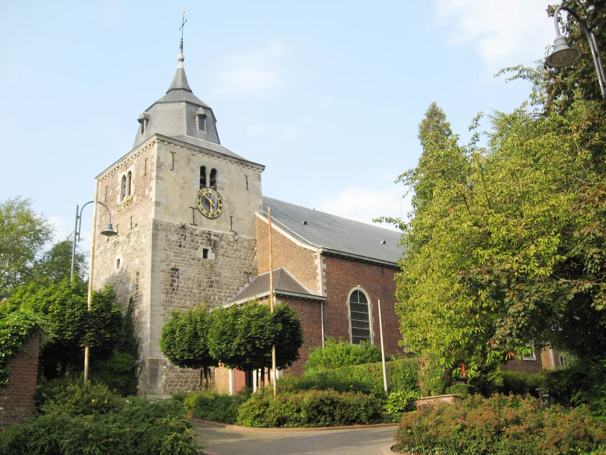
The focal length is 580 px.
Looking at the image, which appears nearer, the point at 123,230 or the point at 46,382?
the point at 46,382

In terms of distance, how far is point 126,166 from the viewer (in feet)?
93.7

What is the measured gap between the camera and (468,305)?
12.8 metres

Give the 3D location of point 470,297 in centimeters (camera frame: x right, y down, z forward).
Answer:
(372, 155, 1284)

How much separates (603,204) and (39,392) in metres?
12.0

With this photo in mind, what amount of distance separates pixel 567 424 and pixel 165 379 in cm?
1701

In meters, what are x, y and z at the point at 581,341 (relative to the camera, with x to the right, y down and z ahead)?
(6.72, 2.76, 13.95)

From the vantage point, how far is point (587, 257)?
37.4 ft

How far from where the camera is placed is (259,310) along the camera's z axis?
1788 centimetres

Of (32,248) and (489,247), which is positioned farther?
(32,248)

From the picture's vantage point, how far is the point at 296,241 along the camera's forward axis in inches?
1023

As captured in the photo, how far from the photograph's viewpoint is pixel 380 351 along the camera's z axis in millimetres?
23516

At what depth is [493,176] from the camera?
1388 centimetres

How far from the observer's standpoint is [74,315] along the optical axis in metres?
22.0

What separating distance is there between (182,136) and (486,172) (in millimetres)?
17403

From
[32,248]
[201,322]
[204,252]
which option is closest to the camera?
[201,322]

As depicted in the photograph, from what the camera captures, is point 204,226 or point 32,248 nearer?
point 204,226

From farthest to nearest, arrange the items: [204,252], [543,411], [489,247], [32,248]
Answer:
[32,248] > [204,252] > [489,247] > [543,411]

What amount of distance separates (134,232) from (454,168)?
48.1 ft

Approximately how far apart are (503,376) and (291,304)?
335 inches

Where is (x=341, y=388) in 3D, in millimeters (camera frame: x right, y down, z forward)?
(1122, 4736, 17047)

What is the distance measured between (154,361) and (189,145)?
10223 millimetres

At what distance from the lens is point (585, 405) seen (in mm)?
12820
